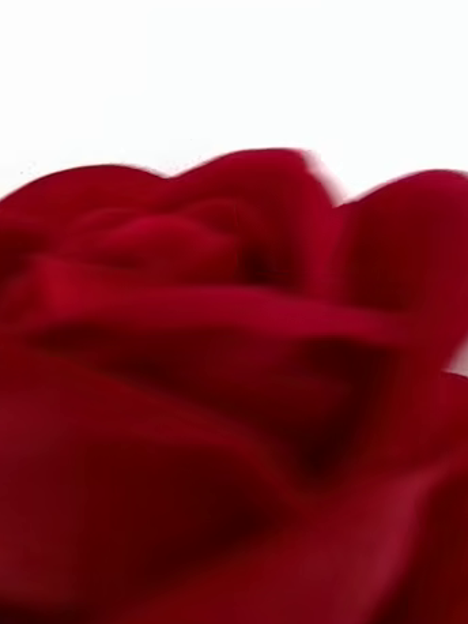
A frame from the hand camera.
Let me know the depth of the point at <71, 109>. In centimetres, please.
around 10.2 cm
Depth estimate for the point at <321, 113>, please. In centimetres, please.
around 9.4 cm
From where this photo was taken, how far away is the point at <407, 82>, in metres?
around 0.091 m
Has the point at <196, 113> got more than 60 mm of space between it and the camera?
yes
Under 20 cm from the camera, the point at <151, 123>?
yes
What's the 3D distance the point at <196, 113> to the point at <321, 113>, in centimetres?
around 2.2 cm
